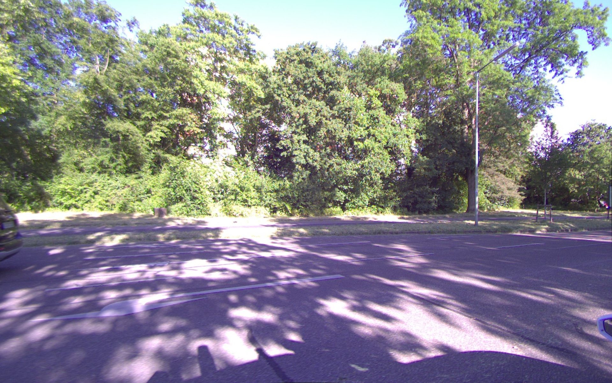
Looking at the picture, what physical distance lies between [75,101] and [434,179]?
28867 mm

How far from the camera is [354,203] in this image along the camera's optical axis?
2456 centimetres

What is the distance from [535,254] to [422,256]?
3232 millimetres

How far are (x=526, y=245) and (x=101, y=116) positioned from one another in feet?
84.6

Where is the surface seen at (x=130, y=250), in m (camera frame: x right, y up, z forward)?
(-4.89, -1.48, 8.63)

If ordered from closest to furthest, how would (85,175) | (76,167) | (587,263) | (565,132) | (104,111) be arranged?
(587,263)
(85,175)
(104,111)
(76,167)
(565,132)

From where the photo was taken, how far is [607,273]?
20.4ft

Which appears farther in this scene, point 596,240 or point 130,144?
point 130,144

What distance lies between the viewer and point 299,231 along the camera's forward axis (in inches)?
534

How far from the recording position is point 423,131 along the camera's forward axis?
26.1 metres

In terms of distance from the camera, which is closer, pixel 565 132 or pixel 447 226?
pixel 447 226

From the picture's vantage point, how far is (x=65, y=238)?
10.3 m

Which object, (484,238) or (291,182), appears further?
(291,182)

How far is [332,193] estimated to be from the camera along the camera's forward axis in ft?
76.5

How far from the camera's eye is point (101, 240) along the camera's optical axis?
10.5 m

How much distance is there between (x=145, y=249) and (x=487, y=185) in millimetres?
38732

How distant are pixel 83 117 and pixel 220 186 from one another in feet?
36.2

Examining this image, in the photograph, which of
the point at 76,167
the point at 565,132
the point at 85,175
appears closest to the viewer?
the point at 85,175

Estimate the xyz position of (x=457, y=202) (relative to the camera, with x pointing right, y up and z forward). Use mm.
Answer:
(14749, -823, 31087)

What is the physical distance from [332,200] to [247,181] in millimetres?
6517

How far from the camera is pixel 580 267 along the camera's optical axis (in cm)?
680

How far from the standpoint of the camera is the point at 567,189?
181ft

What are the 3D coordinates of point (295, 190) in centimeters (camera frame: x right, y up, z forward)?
(-86, 21, 2080)
